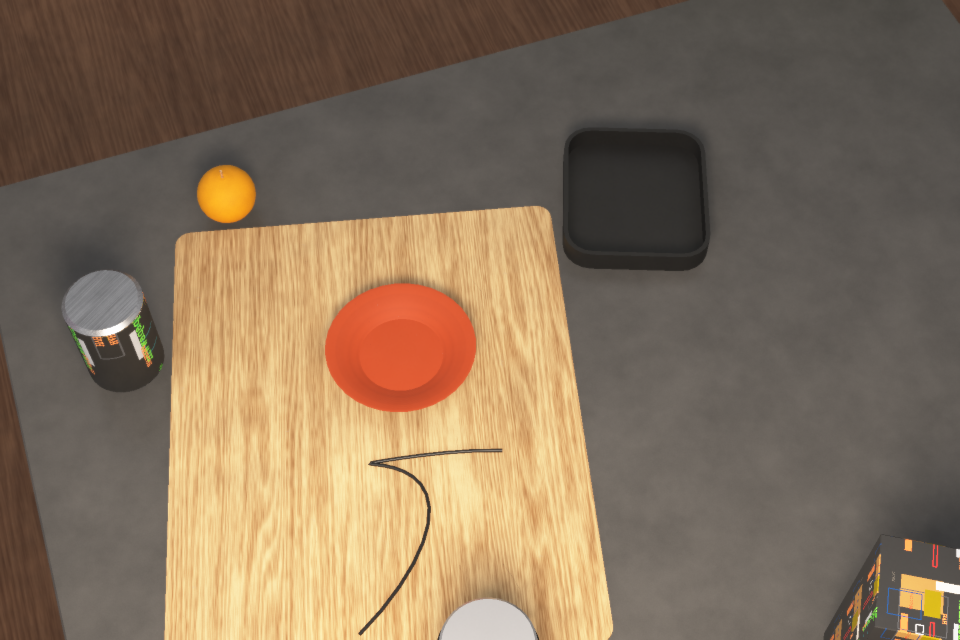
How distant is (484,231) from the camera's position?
1.461 metres

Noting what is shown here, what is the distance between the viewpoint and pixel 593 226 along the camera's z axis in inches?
57.60

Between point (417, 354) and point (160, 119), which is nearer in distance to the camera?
point (417, 354)

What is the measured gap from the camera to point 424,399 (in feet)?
4.381

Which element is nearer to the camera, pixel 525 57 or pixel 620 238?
pixel 620 238

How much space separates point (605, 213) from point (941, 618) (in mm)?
597

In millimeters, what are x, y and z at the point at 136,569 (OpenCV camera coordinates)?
(-308, 224, 1263)

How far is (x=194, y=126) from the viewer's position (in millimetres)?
2696

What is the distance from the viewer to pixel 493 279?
56.22 inches

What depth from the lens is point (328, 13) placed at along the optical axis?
2856 millimetres

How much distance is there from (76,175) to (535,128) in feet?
1.626

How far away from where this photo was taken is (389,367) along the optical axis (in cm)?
136.8

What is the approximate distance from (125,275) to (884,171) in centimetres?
79.5

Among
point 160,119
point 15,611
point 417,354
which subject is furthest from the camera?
point 160,119

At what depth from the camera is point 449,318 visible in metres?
1.387

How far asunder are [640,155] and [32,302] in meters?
0.650

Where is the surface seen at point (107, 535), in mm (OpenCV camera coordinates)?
(-338, 196, 1281)
